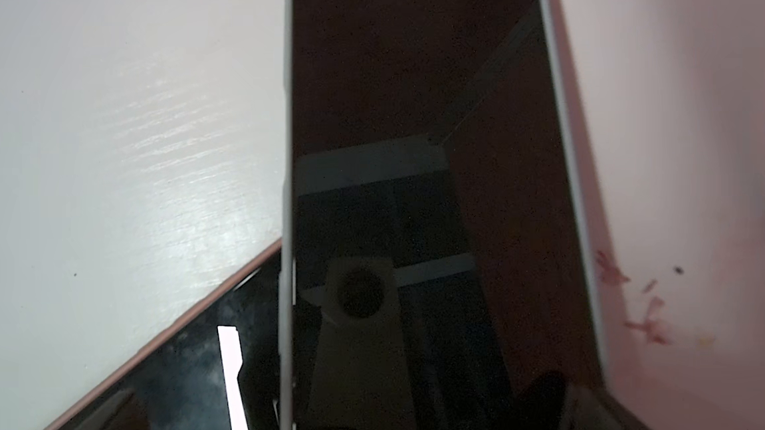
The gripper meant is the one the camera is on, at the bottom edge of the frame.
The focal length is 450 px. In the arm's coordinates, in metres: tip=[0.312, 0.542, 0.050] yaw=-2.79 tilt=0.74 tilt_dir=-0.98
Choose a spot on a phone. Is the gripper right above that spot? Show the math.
Phone: at (437, 317)
Going straight down, the gripper lands at: (371, 393)
Offset right in the picture ≈ 0.017 m
Offset up in the picture ≈ 0.018 m
Picture right, in the arm's axes = (cos(yaw), sin(yaw)) = (cos(-2.79), sin(-2.79)) = (-0.939, -0.344)
Picture up, in the arm's axes = (-sin(yaw), cos(yaw)) = (0.344, -0.939)
Move = offset right · picture right + offset up · picture up = 0.017 · (-0.939, -0.344) + 0.018 · (0.344, -0.939) = (-0.010, -0.023) m
Target = tip + move = (0.312, 0.542) + (-0.010, -0.023) = (0.302, 0.519) m
Distance to move = √((-0.010)² + (-0.023)²) = 0.025 m
Lined up (within 0.02 m)? 0.025 ≥ 0.02, so no
